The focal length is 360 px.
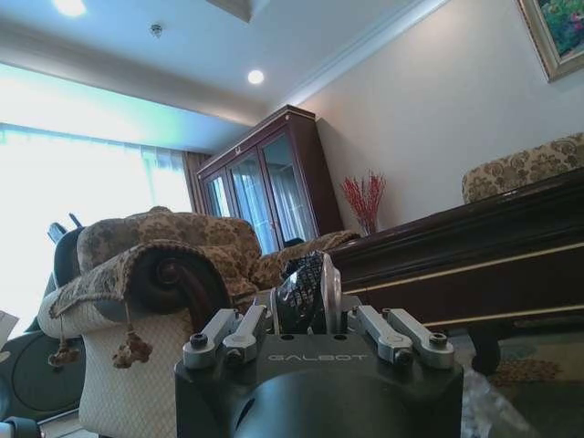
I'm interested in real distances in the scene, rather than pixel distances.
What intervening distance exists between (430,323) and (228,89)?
3409mm

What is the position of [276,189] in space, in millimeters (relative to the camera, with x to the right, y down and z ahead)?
(-109, -316, 3463)

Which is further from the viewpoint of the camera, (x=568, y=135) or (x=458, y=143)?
(x=458, y=143)

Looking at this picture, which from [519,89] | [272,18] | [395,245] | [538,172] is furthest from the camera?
[272,18]

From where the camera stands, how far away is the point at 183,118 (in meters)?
3.548

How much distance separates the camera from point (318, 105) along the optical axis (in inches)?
141.34

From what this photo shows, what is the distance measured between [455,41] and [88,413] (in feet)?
10.673

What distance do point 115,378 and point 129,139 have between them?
3.042 meters

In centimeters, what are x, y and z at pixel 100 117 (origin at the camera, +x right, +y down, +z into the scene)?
(-170.2, -95.9, 323.7)

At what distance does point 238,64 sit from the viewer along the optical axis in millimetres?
3258

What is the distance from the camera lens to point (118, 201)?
12.164 feet

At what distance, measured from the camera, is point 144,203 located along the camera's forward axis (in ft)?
12.711

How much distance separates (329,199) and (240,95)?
4.889 feet

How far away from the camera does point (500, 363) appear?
4.363 ft

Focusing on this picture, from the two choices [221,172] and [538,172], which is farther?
[221,172]

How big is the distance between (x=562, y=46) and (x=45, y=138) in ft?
13.695

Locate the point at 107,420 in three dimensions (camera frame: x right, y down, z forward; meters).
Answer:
(-0.669, 0.737, 1.315)

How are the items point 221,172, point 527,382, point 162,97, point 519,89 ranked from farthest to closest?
point 221,172
point 162,97
point 519,89
point 527,382

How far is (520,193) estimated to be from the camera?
55.9 cm

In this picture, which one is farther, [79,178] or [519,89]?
[79,178]

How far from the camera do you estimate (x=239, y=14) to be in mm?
2709

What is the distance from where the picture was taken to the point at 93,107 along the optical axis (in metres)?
3.065

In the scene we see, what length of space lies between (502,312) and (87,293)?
1.097 metres
